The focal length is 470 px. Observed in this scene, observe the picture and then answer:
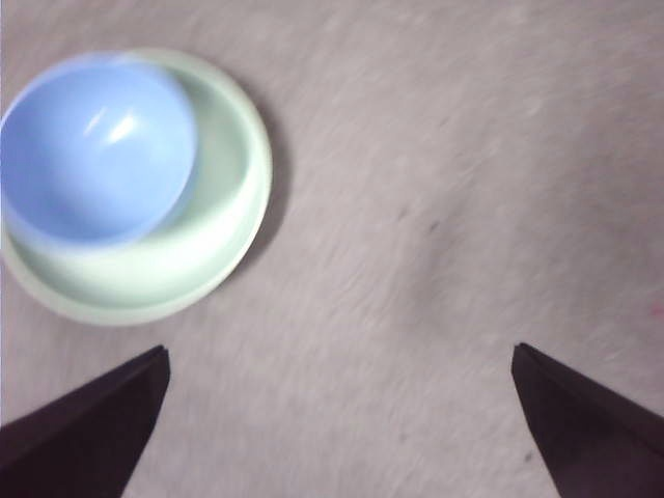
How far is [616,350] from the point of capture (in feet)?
1.041

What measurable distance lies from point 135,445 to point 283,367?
22.2 cm

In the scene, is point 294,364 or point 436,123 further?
point 436,123

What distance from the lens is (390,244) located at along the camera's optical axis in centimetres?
33.9

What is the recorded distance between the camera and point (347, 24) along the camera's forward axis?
14.84 inches

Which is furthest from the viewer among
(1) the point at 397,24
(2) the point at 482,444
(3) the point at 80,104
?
(1) the point at 397,24

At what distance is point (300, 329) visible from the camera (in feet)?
1.083

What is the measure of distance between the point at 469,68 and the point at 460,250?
144 mm

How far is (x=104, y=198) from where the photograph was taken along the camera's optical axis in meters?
0.353

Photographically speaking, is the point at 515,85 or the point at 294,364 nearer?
the point at 294,364

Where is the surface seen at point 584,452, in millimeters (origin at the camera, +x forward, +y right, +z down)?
(92, 48, 40)

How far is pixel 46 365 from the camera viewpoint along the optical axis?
13.28 inches

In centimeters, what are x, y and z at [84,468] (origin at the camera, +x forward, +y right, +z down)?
(9.0, -4.9, 4.2)

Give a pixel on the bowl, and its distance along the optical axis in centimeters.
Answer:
[97, 150], 35.7 centimeters

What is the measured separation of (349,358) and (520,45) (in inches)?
10.75

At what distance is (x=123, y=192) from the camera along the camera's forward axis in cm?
35.4

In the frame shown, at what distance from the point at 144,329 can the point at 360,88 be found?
0.795 ft

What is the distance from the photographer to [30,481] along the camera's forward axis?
7.6 cm
